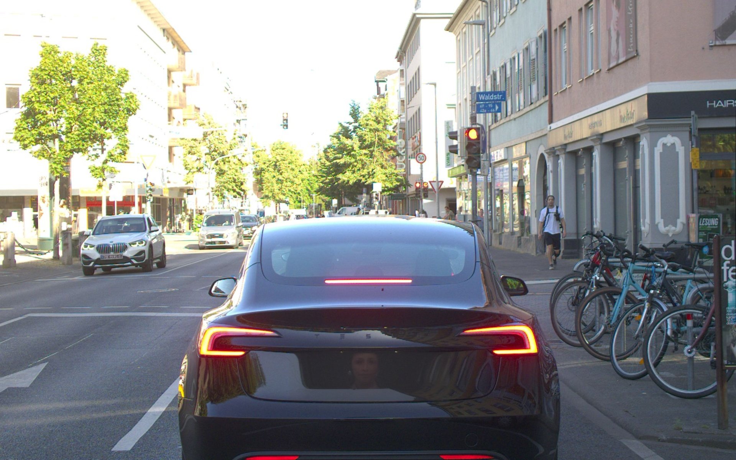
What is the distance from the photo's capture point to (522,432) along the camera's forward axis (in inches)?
228

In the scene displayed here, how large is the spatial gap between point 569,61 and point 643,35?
32.9 feet

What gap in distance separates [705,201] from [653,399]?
17.7m

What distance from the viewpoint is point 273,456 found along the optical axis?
5664 mm

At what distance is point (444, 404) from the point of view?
5591mm

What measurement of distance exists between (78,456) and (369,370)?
10.00 feet

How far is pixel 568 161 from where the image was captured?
128 ft

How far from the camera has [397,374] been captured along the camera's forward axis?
5.76m

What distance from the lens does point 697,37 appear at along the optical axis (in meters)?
27.0

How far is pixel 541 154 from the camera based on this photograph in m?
43.9

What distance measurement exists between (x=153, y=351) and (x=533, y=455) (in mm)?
8973

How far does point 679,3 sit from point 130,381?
18.6 metres

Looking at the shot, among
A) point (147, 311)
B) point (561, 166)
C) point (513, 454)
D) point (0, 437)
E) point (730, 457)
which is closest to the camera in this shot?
point (513, 454)

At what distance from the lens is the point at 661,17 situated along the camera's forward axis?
2729 centimetres

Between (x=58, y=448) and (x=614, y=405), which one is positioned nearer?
(x=58, y=448)

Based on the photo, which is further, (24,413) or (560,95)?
(560,95)

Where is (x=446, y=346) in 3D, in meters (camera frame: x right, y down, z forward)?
(0.35, 0.52, 5.68)

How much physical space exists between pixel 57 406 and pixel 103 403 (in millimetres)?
349

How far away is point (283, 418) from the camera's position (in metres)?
5.61

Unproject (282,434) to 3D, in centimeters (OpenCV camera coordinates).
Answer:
(-36, 91, 574)

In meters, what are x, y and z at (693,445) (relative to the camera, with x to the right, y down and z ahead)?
(2.08, 1.39, 8.32)

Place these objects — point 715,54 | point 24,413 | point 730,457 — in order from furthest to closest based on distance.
point 715,54, point 24,413, point 730,457

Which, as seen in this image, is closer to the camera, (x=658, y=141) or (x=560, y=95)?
(x=658, y=141)
